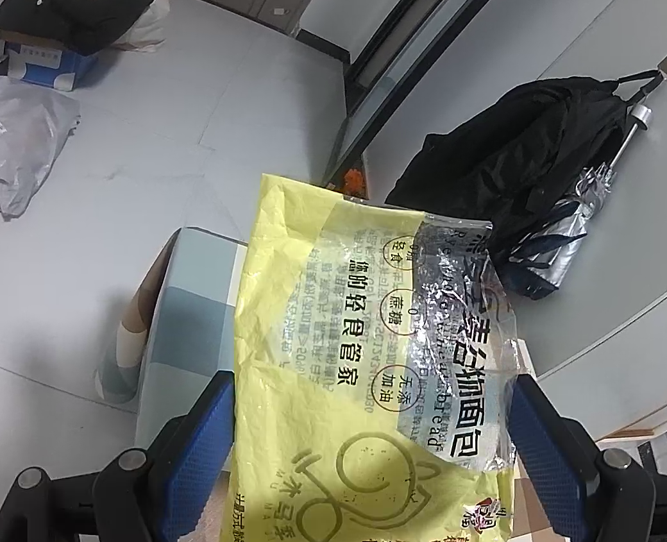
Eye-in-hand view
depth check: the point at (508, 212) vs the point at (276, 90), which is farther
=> The point at (276, 90), it's more distant.
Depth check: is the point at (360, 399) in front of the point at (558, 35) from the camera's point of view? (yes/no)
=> yes
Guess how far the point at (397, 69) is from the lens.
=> It's 124.0 centimetres away.
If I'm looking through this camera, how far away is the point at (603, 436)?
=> Maybe 97.4 centimetres.
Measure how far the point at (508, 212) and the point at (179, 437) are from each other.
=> Approximately 52.8 centimetres.
